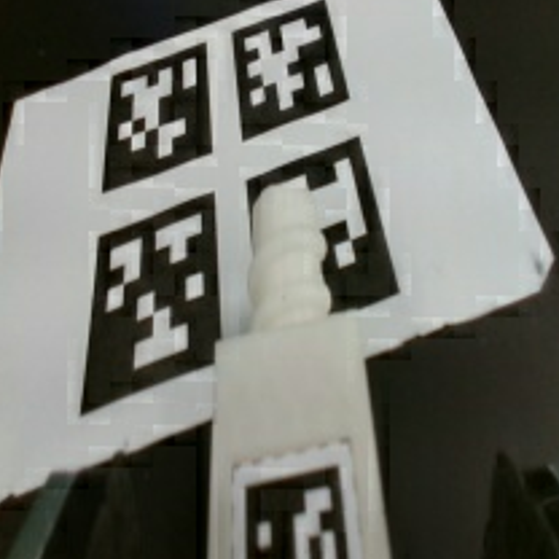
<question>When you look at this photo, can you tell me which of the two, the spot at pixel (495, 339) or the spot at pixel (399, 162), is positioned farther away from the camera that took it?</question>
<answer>the spot at pixel (399, 162)</answer>
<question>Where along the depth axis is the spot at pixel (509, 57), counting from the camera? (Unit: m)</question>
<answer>approximately 0.180m</answer>
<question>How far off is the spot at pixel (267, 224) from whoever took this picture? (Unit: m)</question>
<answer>approximately 0.123m</answer>
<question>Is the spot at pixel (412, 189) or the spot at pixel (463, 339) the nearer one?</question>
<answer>the spot at pixel (463, 339)</answer>
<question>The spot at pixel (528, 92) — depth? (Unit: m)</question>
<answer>approximately 0.171m</answer>
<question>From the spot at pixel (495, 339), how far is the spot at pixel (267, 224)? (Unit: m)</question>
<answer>approximately 0.074m</answer>
